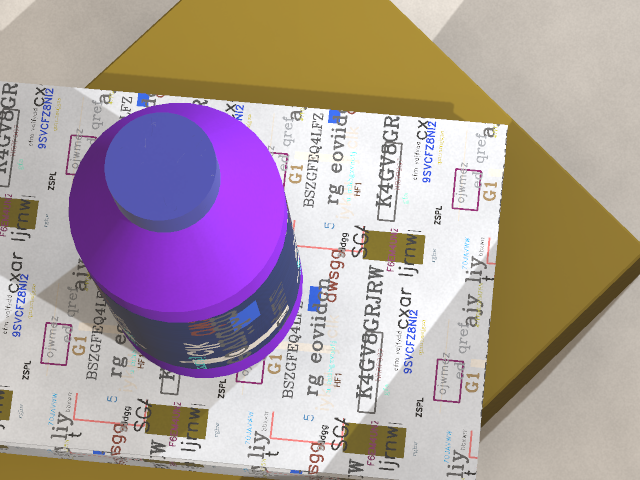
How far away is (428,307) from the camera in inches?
32.29

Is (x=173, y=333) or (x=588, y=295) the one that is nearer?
(x=173, y=333)

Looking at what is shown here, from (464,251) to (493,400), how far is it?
0.163 ft

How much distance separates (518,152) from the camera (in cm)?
84.9

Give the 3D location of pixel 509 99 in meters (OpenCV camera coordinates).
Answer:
(0.065, -0.048, 0.890)

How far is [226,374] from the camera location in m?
0.816

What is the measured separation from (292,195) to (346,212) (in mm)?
18

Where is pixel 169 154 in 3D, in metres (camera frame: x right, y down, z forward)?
(-0.040, -0.023, 0.694)

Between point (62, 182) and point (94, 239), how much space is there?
0.382ft

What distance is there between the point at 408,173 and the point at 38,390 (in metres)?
0.136

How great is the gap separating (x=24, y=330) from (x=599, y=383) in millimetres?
192

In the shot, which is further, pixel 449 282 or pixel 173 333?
pixel 449 282

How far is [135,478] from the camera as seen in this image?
0.829m

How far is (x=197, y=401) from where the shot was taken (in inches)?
32.14

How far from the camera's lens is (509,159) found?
0.849 metres

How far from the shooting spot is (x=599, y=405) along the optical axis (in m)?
0.863

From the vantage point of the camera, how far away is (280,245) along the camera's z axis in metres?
0.738

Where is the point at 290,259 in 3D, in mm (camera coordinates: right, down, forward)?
(-9, 6, 768)

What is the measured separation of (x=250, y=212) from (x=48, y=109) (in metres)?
0.145

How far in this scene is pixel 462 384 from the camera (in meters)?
0.814
